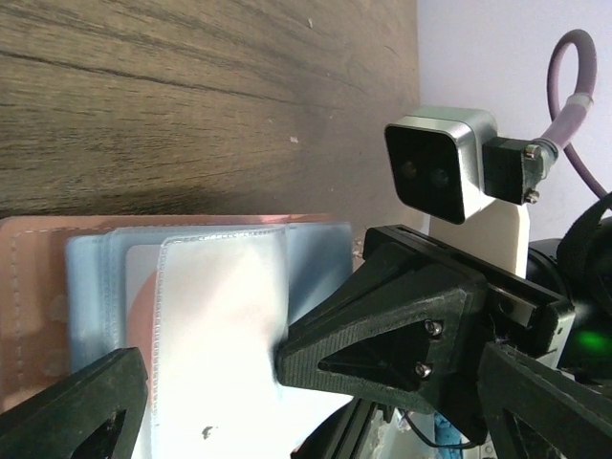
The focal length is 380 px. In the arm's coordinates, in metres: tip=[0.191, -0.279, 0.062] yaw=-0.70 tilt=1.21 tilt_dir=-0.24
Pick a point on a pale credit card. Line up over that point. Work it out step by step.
Pale credit card: pixel (220, 325)
Going straight down, the gripper lands at: (201, 352)
Error right in the image ≈ 0.008 m
Error up in the image ≈ 0.006 m
Image right, in the arm's axes = (cos(yaw), sin(yaw)) = (cos(-0.70), sin(-0.70)) = (0.765, -0.644)
Image up, in the arm's axes = (-sin(yaw), cos(yaw)) = (0.644, 0.765)
Move = error right · image right + error up · image up = 0.008 · (0.765, -0.644) + 0.006 · (0.644, 0.765) = (0.010, -0.001) m
New position = tip + move = (0.191, -0.279) + (0.010, -0.001) = (0.201, -0.280) m
Distance to move = √(0.010² + (-0.001)²) = 0.010 m
Lined up to begin with (within 0.02 m)? 0.010 < 0.02, so yes
